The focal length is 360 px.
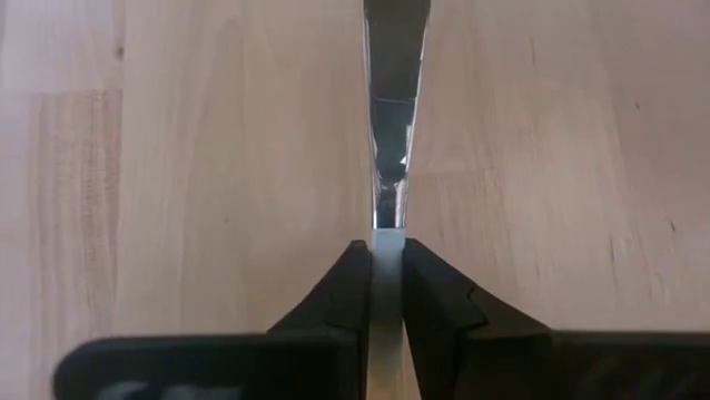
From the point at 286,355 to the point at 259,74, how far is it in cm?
12.4

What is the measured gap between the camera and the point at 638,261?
124 millimetres

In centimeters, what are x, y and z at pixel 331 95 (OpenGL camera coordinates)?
(-0.9, 3.9, -13.5)

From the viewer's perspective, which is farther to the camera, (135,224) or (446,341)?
(135,224)

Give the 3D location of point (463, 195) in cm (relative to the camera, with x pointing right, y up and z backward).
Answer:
(3.9, 0.2, -12.8)

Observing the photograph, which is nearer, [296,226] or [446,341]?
[446,341]

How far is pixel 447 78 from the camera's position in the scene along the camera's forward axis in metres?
0.135

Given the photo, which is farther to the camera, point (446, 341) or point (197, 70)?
point (197, 70)

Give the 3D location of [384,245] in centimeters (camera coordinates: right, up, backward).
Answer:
(0.7, -1.2, -9.1)

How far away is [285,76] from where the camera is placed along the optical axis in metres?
0.136

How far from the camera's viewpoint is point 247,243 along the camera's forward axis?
5.00 inches

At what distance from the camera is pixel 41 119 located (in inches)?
5.31

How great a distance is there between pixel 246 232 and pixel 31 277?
78 mm

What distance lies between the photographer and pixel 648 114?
132 millimetres

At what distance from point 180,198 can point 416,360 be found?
0.097 meters

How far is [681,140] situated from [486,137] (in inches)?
2.80

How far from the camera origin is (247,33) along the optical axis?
0.139 metres

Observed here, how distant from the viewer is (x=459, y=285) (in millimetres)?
74

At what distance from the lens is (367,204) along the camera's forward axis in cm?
12.8

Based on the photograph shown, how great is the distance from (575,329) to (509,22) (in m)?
0.115

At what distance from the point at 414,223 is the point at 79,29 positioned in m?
0.151
